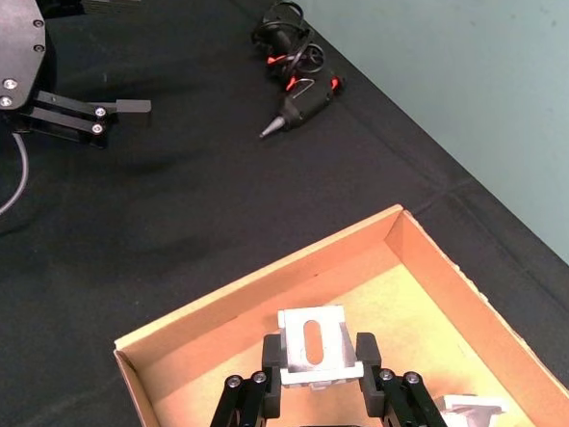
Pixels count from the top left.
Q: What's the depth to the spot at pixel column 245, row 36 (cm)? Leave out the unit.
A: 43.5
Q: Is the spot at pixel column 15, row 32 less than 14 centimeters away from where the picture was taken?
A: no
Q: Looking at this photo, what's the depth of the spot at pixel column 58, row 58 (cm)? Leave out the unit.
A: 36.7
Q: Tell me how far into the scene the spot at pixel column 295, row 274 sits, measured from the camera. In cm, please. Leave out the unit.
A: 24.7
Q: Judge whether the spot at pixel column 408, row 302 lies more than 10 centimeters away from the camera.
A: yes
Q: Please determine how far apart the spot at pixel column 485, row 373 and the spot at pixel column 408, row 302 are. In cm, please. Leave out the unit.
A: 6.5
